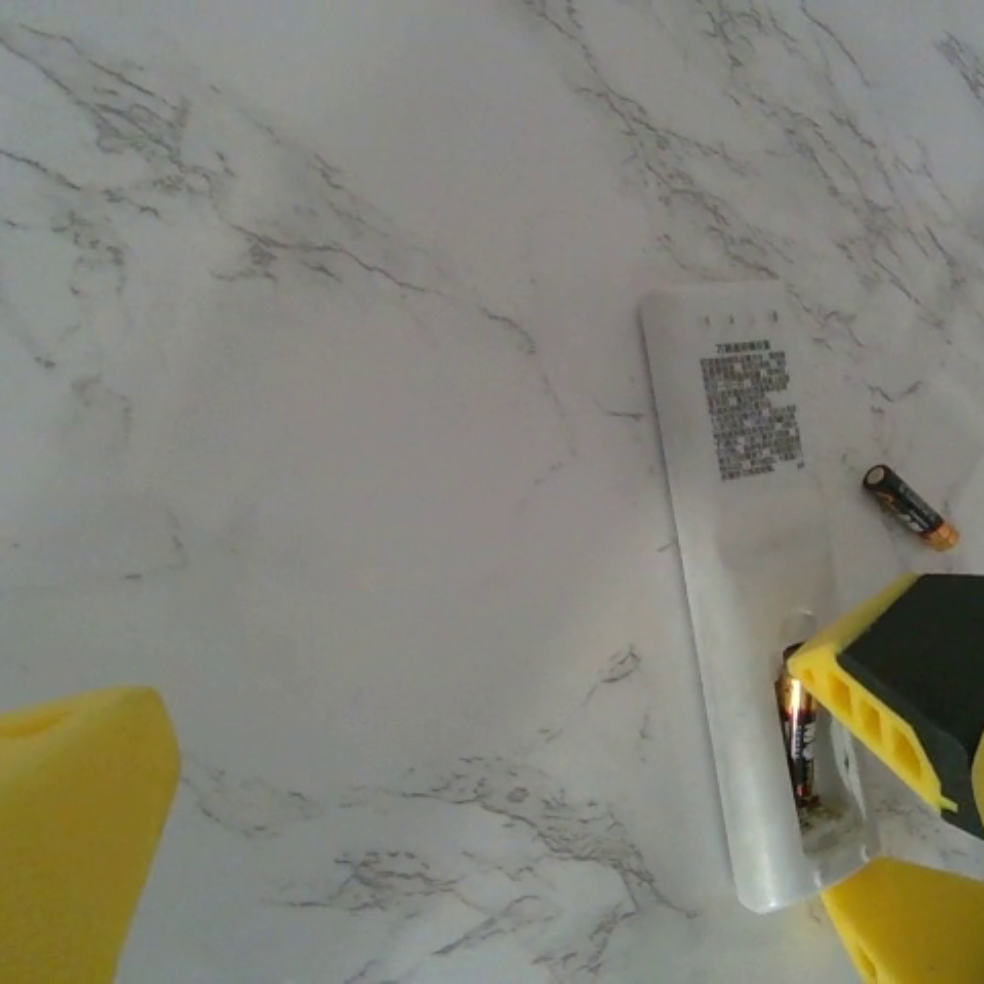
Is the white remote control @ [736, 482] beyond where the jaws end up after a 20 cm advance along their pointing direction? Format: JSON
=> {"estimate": false}
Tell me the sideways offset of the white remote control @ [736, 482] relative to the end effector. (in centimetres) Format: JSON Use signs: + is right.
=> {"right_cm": 4.3}
